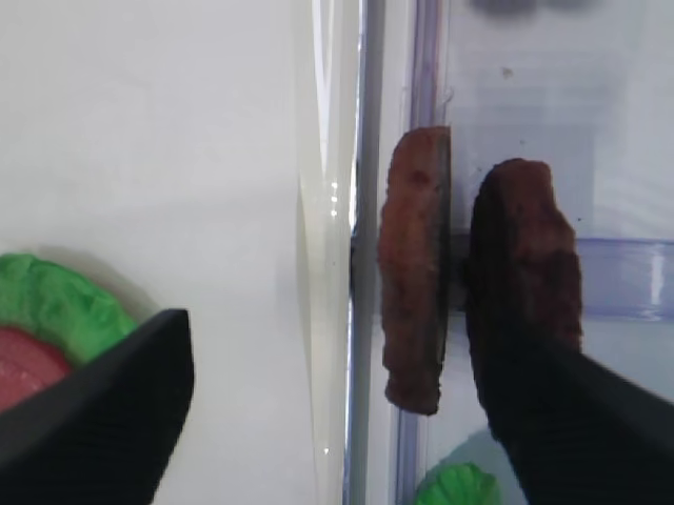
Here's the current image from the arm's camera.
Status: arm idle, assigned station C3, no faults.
Q: Could you estimate how much farther pixel x=591, y=269 is from the camera than pixel x=427, y=195, in inches?
A: ~3.2 inches
Q: depth of the patties seen at x=416, y=296
In inches, please.
A: ~5.3 inches
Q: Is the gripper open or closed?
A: It's open
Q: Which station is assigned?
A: Station C3
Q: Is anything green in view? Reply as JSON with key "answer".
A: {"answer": "yes"}
Q: Using depth, how far is the patties seen at x=416, y=296 from pixel x=591, y=269, in inches?
A: ~4.7 inches
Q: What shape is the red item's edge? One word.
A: Round
